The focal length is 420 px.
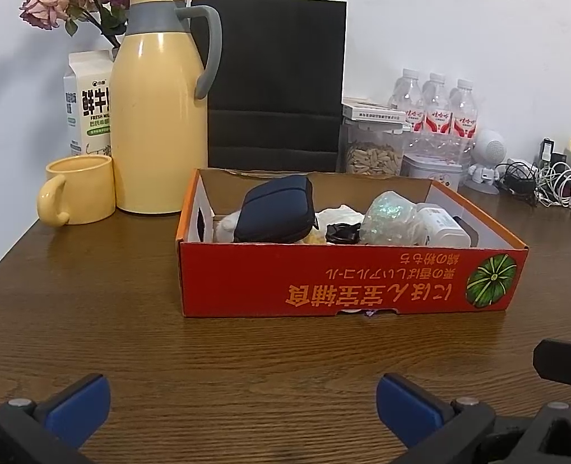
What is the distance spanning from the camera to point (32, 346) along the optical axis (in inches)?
11.30

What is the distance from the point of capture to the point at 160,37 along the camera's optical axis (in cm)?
49.0

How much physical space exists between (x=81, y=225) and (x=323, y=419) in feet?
1.38

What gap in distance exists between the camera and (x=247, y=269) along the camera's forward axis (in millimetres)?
327

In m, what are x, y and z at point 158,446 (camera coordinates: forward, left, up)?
(0.218, 0.074, -0.128)

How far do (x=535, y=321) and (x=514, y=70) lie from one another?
2.253 feet

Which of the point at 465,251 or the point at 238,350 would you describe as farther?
the point at 465,251

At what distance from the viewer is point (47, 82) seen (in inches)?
27.20

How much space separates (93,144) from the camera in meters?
0.59

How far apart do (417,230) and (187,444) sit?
0.984 ft

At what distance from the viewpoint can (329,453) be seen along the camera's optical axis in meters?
0.23

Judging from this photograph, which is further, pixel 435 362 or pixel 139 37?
pixel 139 37

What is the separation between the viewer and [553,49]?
794 millimetres

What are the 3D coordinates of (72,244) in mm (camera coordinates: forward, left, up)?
(463, 259, -11)

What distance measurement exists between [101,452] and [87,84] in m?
0.53

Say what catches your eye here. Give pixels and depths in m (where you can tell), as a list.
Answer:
- white bottle (443, 230): 0.399 m
- milk carton (87, 107): 0.562 m
- iridescent crumpled wrap (390, 219): 0.408 m
- yellow jug (160, 112): 0.511 m
- yellow mug (76, 191): 0.500 m
- coiled black cable (342, 233)

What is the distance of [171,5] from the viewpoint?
0.48m

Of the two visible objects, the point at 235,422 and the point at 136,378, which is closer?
the point at 235,422
